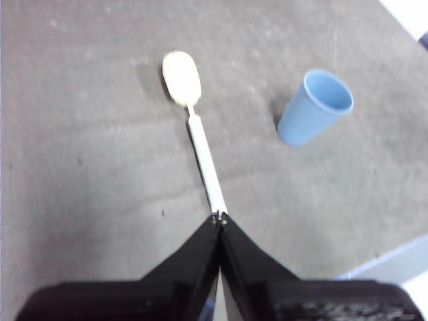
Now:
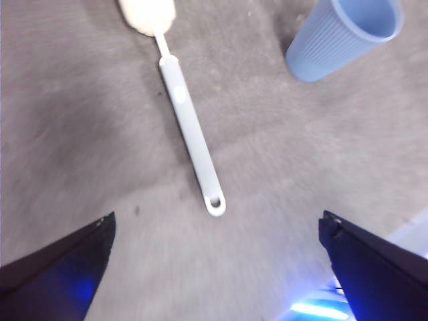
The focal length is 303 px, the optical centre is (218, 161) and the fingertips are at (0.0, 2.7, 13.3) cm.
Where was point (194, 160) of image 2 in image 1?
[207, 185]
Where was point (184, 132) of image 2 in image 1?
[201, 166]
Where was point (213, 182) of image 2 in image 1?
[219, 200]
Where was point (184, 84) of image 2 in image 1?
[203, 135]
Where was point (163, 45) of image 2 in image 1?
[191, 110]
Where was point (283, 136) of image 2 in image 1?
[274, 179]
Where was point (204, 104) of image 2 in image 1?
[216, 151]
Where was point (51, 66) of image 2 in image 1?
[116, 117]
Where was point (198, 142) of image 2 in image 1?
[210, 172]
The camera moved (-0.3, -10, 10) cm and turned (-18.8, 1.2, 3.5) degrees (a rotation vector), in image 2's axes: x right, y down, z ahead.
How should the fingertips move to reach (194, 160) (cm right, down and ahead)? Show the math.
Same point in image 1: (207, 185)
Lens distortion: small
With the camera's turn undone = (207, 185) rotated by (18.8, -1.2, -3.5) degrees = (199, 85)
Shift in y = 85 − 160 = -75 px
Pixels from centre = 85 − 161 = -76 px
Depth = (focal length × move down − pixels from centre × move ahead) / shift = (303 × (-10) − (-76) × 10) / (-75) = (-3030 − (-760)) / (-75) = -2270 / (-75) = 30.3 cm
Right of the camera = (x − centre x) × depth / focal length = (194 − 218) × 30.3 / 303 = -2.4 cm
Down from the camera = (y − centre y) × depth / focal length = (160 − 161) × 30.3 / 303 = -0.1 cm
Offset = (right, down, depth) − fingertips = (-2.4, -0.1, 30.3) − (0.0, 2.7, 13.3) = (-2.4, -2.8, 17.0) cm
Is that point where the fingertips would close? no
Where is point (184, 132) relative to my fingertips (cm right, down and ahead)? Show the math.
Same point in image 1: (201, 166)
Lens distortion: small
With the camera's turn undone = (201, 166) rotated by (18.8, -1.2, -3.5) degrees = (191, 65)
Shift in y = 65 − 132 = -67 px
Pixels from centre = 65 − 161 = -96 px
Depth = (focal length × move down − pixels from centre × move ahead) / shift = (303 × (-10) − (-96) × 10) / (-67) = (-3030 − (-960)) / (-67) = -2070 / (-67) = 30.9 cm
Right of the camera = (x − centre x) × depth / focal length = (184 − 218) × 30.9 / 303 = -3.5 cm
Down from the camera = (y − centre y) × depth / focal length = (132 − 161) × 30.9 / 303 = -3.0 cm
Offset = (right, down, depth) − fingertips = (-3.5, -3.0, 30.9) − (0.0, 2.7, 13.3) = (-3.5, -5.7, 17.6) cm
Is that point where the fingertips would close? no
